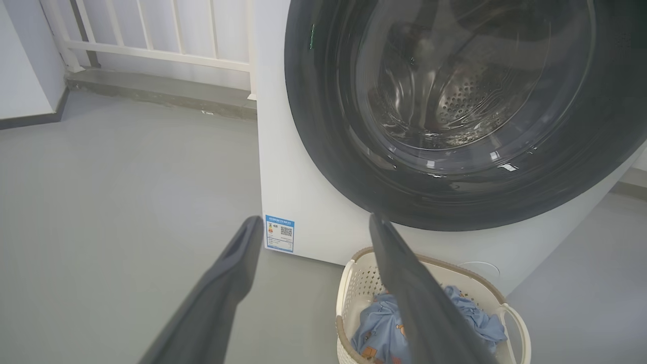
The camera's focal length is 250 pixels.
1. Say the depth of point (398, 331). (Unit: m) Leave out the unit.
0.396
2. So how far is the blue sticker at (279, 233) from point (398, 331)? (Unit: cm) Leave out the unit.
29.1
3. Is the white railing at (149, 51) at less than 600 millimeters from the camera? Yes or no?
no
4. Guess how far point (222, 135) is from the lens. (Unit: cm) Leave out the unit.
104.3
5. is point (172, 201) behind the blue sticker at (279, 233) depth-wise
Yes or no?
yes
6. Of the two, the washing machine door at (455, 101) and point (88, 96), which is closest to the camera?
washing machine door at (455, 101)
